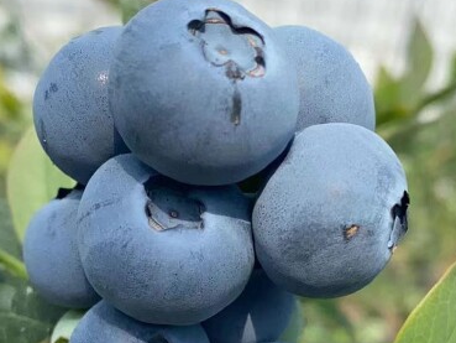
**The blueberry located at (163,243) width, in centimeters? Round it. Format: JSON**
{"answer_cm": 2}

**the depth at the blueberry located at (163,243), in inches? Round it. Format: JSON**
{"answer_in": 5}

